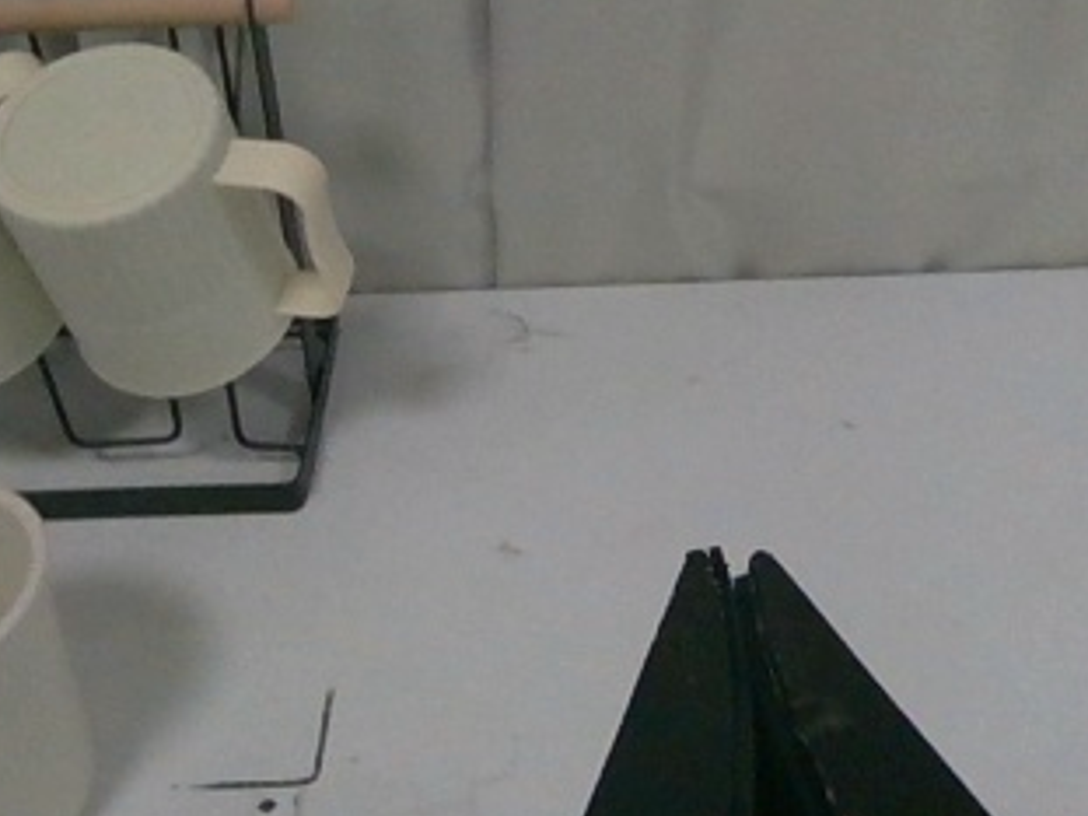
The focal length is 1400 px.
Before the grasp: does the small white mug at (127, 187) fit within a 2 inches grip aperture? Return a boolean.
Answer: False
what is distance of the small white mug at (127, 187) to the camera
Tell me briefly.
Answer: In camera coordinates, the small white mug at (127, 187) has a depth of 16.2 inches.
